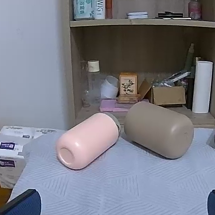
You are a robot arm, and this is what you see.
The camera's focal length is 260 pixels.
sensor-to-pink cup @ <87, 140> distance: 39 cm.
the pink cup @ <87, 140> - width: 6 cm.
camera range to the taupe cup @ <158, 134>: 41 cm.
the cloth-covered table @ <153, 195> to the pink cup @ <87, 140> straight line: 13 cm.
